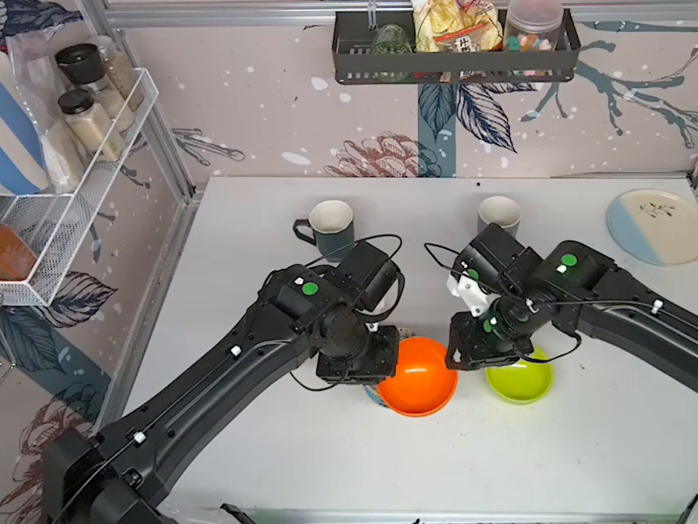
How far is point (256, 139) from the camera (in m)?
1.193
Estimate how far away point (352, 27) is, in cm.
94.9
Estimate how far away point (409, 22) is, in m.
0.874
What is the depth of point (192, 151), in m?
1.203
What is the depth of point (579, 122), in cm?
119.6
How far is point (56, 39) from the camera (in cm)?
85.9
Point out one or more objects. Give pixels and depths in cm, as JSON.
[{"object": "blue cream ceramic plate", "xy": [649, 225], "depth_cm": 115.8}, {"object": "plastic bag on shelf", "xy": [36, 55], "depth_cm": 72.3}, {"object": "clear jar pink lid", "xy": [535, 21], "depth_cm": 82.9}, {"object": "green glass jar", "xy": [389, 40], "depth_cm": 94.6}]
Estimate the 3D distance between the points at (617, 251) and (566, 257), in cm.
61.6
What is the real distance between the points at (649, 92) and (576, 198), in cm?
26.6
